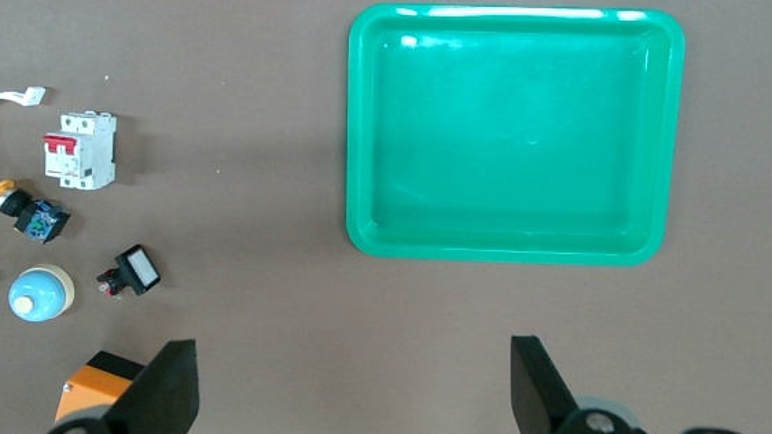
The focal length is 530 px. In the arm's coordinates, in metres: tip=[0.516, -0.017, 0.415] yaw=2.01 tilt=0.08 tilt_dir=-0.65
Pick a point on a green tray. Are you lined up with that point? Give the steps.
Green tray: pixel (513, 129)
Where the gripper would land: (403, 149)
Offset right in the picture ≈ 0.117 m
Offset up in the picture ≈ 0.020 m
Picture right, in the arm's axes = (cos(yaw), sin(yaw)) = (cos(2.01), sin(2.01)) = (-0.425, 0.905)
Picture up, in the arm's axes = (-sin(yaw), cos(yaw)) = (-0.905, -0.425)
Move = offset right * picture right + offset up * picture up = 0.117 * (-0.425, 0.905) + 0.020 * (-0.905, -0.425) = (-0.068, 0.097) m
Goal = tip + move = (0.516, -0.017) + (-0.068, 0.097) = (0.448, 0.080) m
Distance to move = sqrt((-0.068)^2 + 0.097^2) = 0.118 m
Lined up (within 0.02 m)? 0.118 >= 0.02, so no
